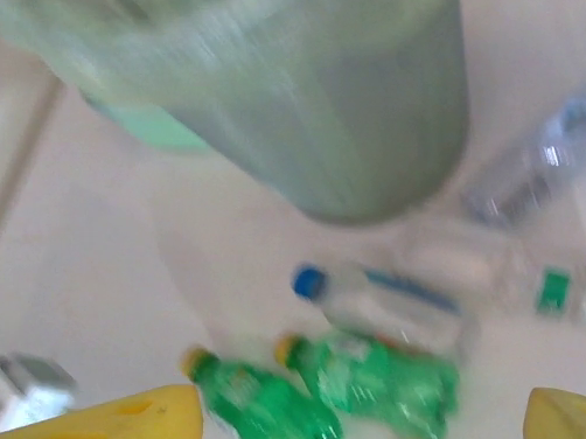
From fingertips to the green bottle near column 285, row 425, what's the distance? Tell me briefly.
Distance is 11.2 inches.
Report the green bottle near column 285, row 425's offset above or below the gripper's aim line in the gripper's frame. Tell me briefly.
Move 8.3 inches down.
